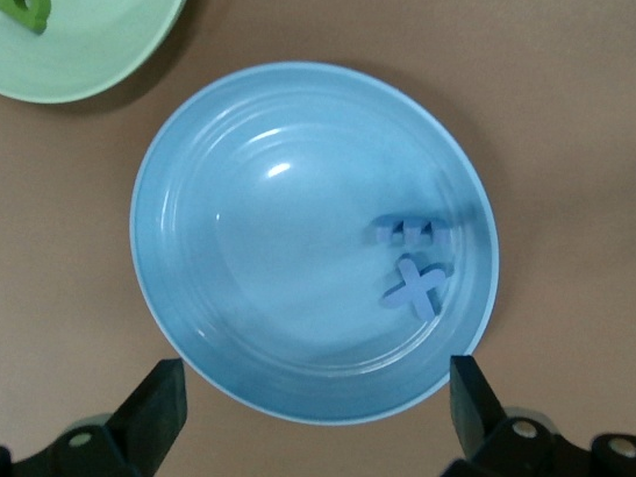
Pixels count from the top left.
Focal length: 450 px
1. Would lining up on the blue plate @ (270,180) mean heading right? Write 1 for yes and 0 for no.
0
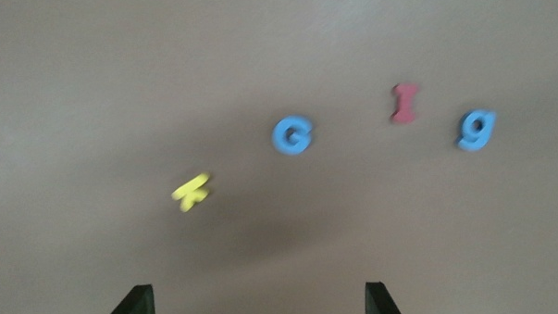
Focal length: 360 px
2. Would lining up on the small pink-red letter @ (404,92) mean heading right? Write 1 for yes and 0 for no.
1
